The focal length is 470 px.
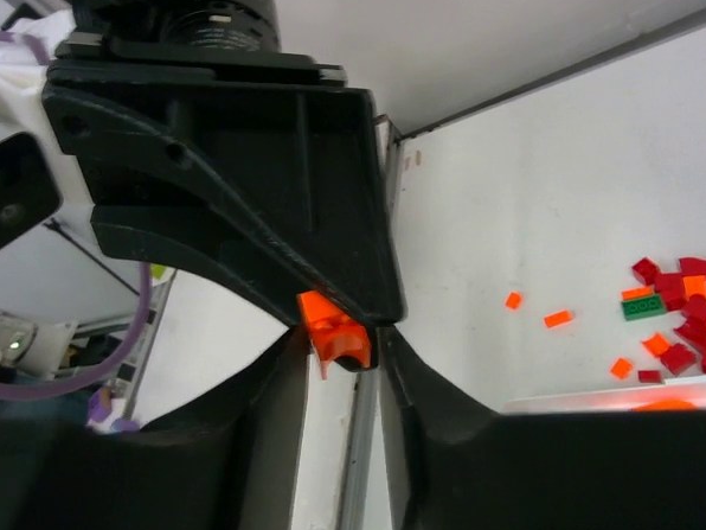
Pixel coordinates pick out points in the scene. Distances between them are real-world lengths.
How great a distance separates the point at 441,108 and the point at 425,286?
13.80 inches

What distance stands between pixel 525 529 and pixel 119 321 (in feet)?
3.462

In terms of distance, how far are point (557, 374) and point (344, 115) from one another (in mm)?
360

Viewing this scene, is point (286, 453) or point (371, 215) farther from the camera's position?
point (371, 215)

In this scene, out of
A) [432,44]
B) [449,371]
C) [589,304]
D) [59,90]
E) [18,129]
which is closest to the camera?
[59,90]

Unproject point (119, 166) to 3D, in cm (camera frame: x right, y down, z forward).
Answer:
(-8.3, -3.5, 16.8)

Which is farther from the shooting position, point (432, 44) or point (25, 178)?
point (432, 44)

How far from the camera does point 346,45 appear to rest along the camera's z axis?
68.3cm

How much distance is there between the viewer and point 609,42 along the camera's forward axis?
0.639 metres

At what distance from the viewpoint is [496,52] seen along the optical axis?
2.199ft

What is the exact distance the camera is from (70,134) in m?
0.146

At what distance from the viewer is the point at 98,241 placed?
0.186 m

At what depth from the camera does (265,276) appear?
16.9 centimetres

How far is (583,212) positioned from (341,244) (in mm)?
430

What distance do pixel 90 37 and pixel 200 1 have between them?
70mm

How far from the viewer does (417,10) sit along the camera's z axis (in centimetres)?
62.6

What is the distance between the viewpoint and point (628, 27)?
620mm

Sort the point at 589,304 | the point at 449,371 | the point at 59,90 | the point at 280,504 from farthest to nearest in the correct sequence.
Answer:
the point at 449,371 > the point at 589,304 > the point at 59,90 > the point at 280,504

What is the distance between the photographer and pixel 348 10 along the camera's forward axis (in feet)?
2.088

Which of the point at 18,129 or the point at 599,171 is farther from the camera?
the point at 599,171

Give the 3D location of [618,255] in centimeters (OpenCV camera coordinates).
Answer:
(25.7, -0.9, 44.5)

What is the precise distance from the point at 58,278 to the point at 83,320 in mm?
642

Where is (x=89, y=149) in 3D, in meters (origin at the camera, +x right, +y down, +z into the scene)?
(-0.084, -0.037, 0.150)
